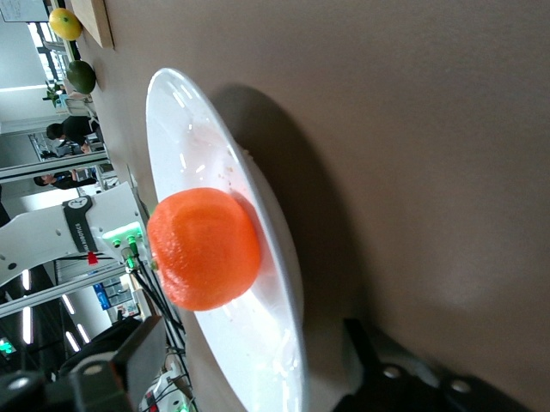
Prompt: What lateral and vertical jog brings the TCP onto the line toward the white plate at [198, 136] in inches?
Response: Left: 1.6 inches / up: 3.9 inches

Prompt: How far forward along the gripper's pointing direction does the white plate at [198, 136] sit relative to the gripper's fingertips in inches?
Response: Around 2.5 inches

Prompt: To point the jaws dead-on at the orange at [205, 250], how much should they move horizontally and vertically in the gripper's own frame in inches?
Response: Left: 1.0 inches / up: 1.4 inches

